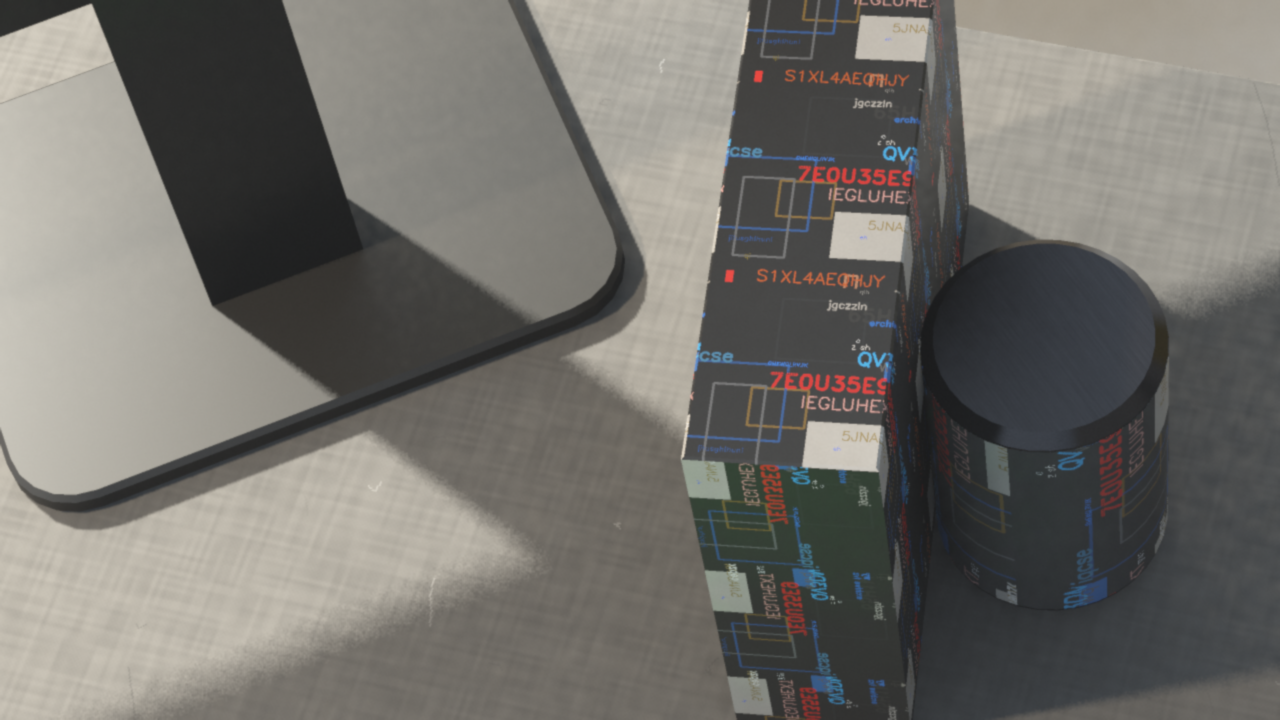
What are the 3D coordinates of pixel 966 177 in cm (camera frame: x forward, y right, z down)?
(127.4, 10.9, -6.1)

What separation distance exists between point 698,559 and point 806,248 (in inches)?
6.90

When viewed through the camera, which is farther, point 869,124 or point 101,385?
point 101,385

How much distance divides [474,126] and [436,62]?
0.032 m

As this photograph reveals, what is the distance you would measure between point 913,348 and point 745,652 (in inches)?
4.29

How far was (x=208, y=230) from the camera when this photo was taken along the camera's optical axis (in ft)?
4.125

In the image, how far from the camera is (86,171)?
1328mm

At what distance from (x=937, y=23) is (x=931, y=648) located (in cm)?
20.3

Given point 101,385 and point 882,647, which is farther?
point 101,385

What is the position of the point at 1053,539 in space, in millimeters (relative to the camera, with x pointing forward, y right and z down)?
(1162, 126, 55)

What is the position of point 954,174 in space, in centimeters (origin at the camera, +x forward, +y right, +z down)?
(122.8, 10.2, -6.0)

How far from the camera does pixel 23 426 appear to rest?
1.276 m

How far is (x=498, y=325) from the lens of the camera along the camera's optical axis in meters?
1.275

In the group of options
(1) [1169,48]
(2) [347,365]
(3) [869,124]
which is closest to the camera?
(3) [869,124]

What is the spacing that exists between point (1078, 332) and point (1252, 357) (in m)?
0.136

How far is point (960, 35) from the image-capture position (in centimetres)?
132.7

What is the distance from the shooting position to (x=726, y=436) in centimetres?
105.9

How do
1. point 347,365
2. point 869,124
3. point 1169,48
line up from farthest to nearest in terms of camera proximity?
point 1169,48
point 347,365
point 869,124

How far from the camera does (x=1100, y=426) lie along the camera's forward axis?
3.660 ft

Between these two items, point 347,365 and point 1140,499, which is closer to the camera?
point 1140,499

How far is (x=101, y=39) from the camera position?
4.495ft

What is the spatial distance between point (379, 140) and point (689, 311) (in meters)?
0.129

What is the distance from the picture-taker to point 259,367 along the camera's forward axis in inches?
50.29
